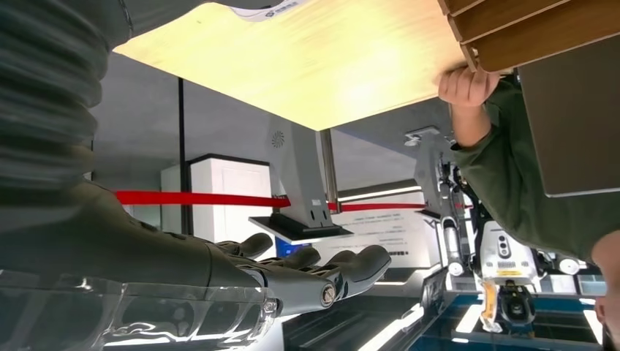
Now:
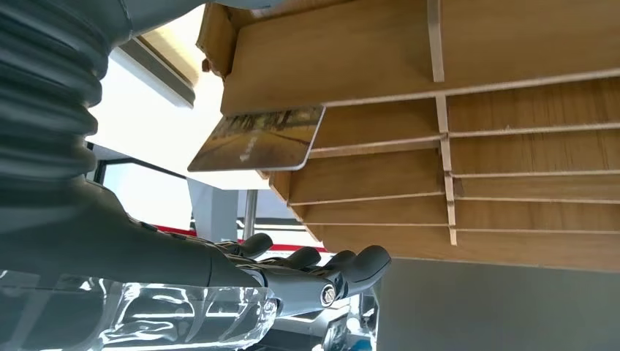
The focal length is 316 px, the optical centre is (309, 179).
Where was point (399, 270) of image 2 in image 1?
[555, 107]
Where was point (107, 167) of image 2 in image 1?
[192, 166]
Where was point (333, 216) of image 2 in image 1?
[498, 20]
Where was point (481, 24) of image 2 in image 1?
out of view
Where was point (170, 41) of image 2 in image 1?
out of view
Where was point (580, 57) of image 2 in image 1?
out of view
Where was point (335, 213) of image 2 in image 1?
[498, 16]
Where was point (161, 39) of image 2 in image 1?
out of view
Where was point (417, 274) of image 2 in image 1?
[579, 103]
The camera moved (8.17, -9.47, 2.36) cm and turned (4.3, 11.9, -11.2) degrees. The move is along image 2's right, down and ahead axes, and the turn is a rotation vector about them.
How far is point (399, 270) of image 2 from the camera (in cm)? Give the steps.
In image 1: (555, 107)
Lens distortion: small
Corrected for the turn = (555, 107) rotated by (-4.3, -11.9, 11.2) degrees = (467, 175)
Shift in y = 175 − 270 = -95 px
Pixels from centre = 175 − 179 = -4 px
Depth = (focal length × move down − pixels from centre × move ahead) ÷ shift = (316 × (-9.47) − (-4) × 2.36) ÷ (-95) = (-2992.52 − (-9.44)) ÷ (-95) = -2983.08 ÷ (-95) = 31.4 cm
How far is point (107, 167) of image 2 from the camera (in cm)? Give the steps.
In image 1: (192, 166)
Lens distortion: small
Corrected for the turn = (192, 166) rotated by (-4.3, -11.9, 11.2) degrees = (114, 158)
Shift in y = 158 − 167 = -9 px, too small to triangulate
Depth ≈ 341.0 cm
